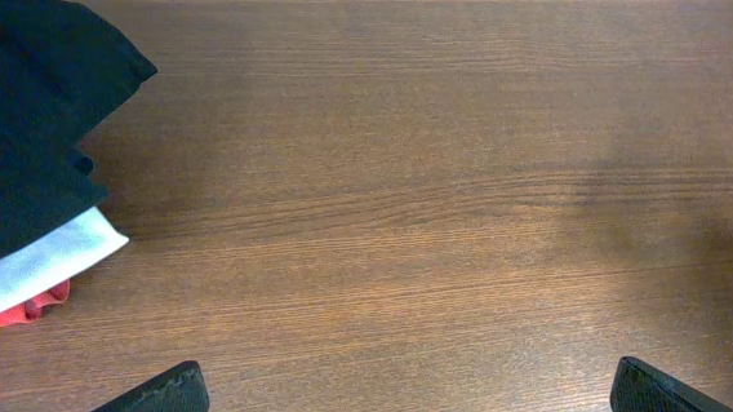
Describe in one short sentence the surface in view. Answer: It is a brown surface with a visible wood grain.
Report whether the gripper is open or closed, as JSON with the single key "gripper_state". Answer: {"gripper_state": "open"}
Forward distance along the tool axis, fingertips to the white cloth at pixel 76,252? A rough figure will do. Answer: That'd be 20 centimeters.
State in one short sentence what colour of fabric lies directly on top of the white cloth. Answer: A dark, nearly black fabric lies on top of the white cloth.
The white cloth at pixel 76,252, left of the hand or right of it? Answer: Left.
